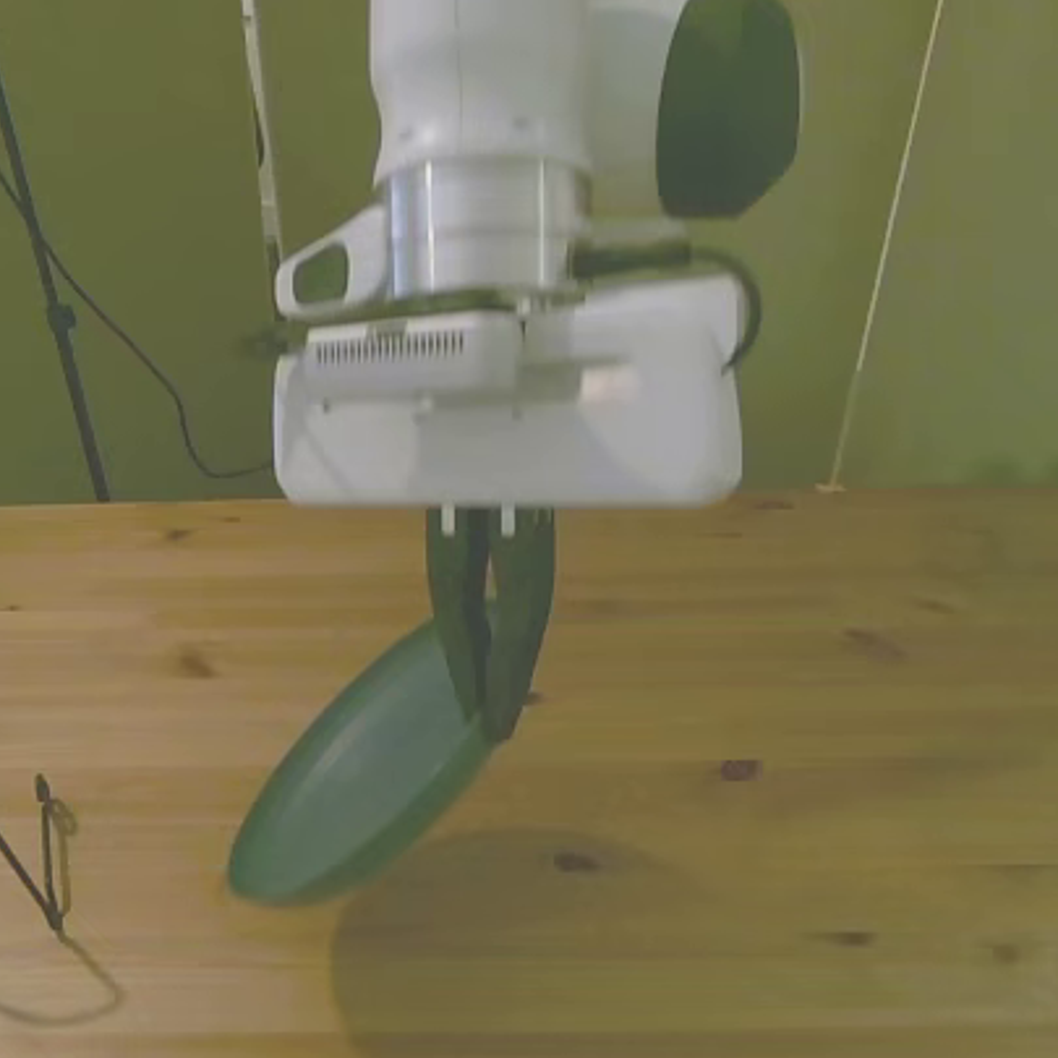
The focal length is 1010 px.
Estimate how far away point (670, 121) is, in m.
0.425
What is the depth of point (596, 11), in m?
0.435
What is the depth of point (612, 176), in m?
0.446
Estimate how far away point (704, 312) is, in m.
0.349
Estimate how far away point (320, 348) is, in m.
0.429
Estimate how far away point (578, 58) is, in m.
0.379
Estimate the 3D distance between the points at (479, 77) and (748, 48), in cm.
12.7
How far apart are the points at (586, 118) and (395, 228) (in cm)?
11.6
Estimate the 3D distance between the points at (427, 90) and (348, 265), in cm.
7.0
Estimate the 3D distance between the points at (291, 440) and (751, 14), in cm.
25.7
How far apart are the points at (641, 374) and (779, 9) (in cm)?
19.3
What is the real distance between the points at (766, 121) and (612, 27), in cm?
7.6
